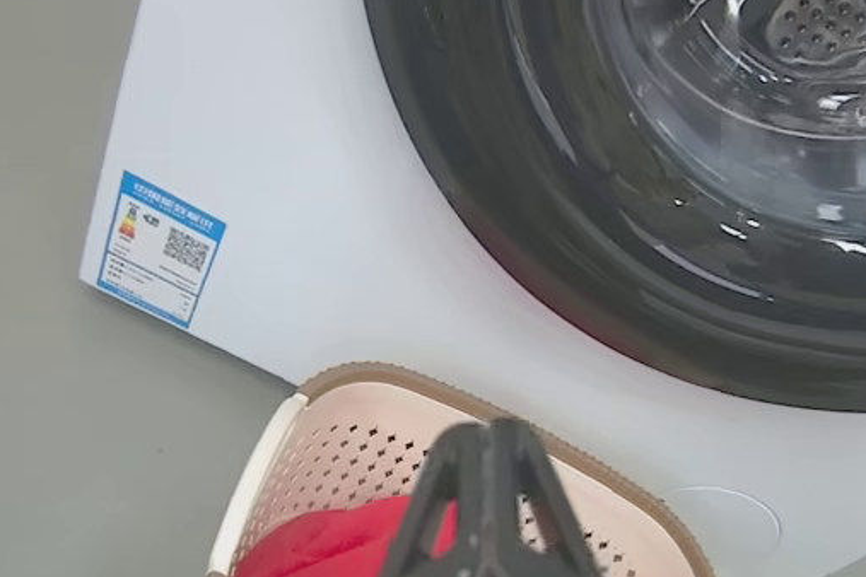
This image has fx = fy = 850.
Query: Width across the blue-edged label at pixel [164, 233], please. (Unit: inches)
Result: Approximately 3.0 in
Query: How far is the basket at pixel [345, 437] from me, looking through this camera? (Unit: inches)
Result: Approximately 22.7 in
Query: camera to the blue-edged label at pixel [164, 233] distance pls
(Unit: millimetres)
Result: Approximately 584 mm
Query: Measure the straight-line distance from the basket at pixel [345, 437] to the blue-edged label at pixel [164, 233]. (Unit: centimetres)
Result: Approximately 19.1 cm
